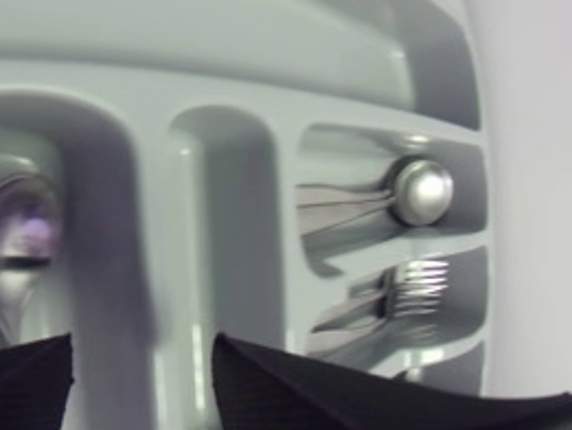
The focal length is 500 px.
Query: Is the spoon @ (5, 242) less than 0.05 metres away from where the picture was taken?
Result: nope
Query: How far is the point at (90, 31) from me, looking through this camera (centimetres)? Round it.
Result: 15 centimetres
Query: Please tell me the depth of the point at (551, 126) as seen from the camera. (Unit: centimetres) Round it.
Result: 54 centimetres
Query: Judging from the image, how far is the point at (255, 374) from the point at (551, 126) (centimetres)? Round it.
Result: 57 centimetres
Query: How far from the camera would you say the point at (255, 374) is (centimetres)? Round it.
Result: 10 centimetres
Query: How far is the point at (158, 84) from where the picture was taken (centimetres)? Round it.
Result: 13 centimetres
